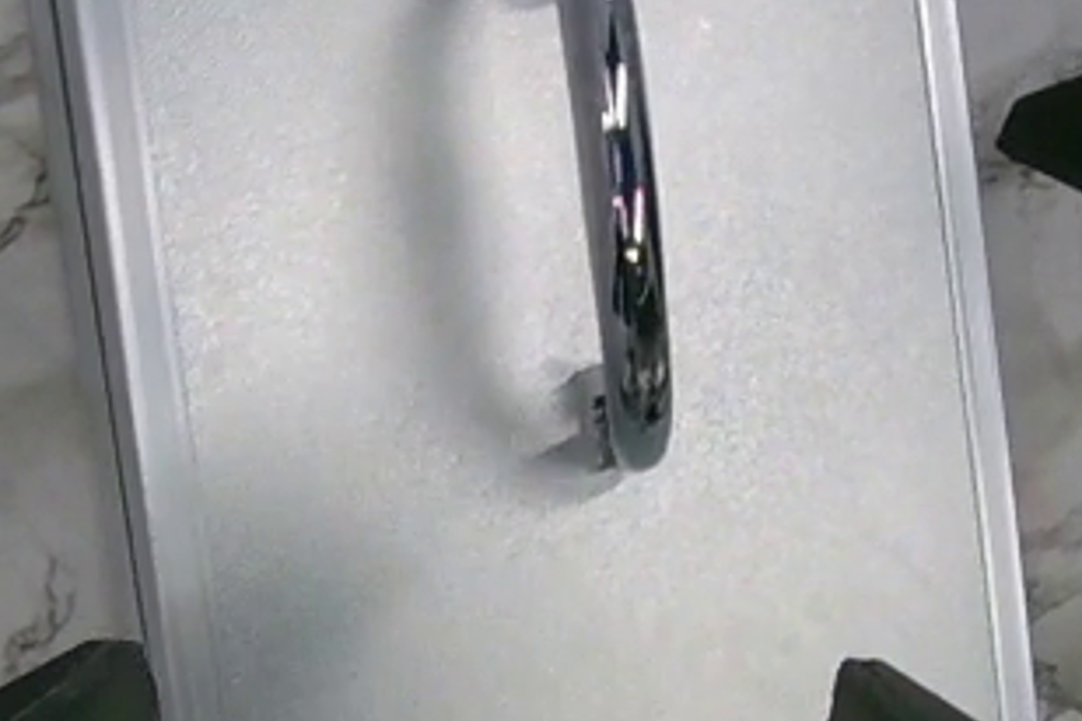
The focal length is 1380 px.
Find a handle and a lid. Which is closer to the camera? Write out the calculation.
Handle: pixel (604, 155), depth ≈ 18.4 cm
Lid: pixel (425, 334), depth ≈ 21.8 cm
Compare the depths: 18.4 < 21.8
Answer: handle
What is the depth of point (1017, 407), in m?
0.449
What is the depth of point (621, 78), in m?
0.183
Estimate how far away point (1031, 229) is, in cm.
45.1
